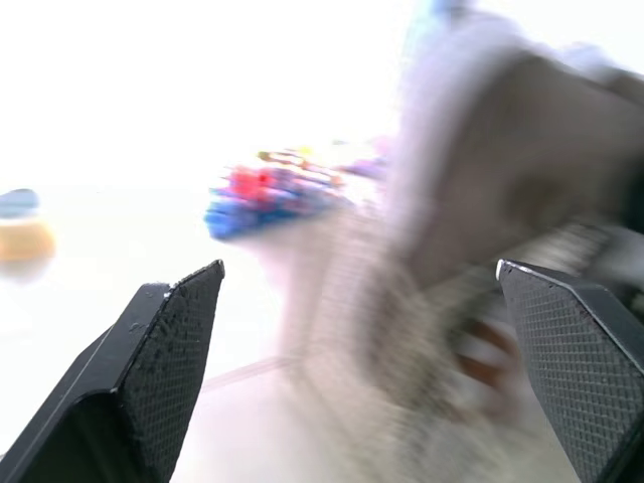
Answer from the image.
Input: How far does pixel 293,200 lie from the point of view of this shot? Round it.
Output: Roughly 24 in.
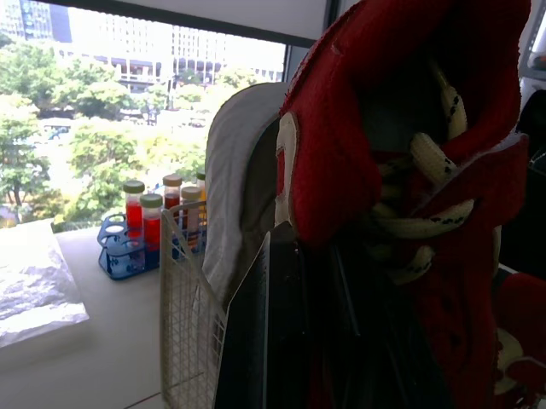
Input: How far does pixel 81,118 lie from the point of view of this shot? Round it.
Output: Roughly 32 in.
